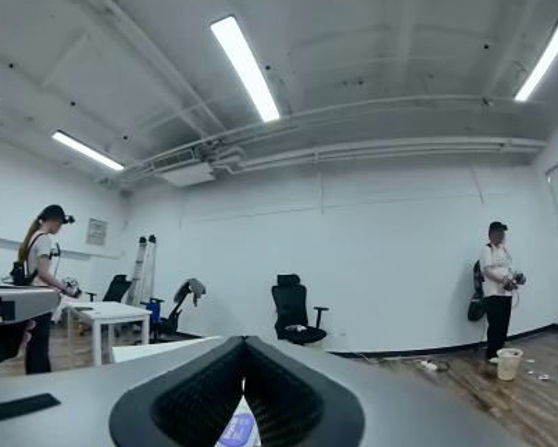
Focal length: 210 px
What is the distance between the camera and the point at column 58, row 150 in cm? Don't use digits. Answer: Two hundred thirty-six centimetres
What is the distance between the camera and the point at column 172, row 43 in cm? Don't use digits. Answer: One hundred seventy-five centimetres
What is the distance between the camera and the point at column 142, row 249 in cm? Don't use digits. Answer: Three hundred forty-six centimetres
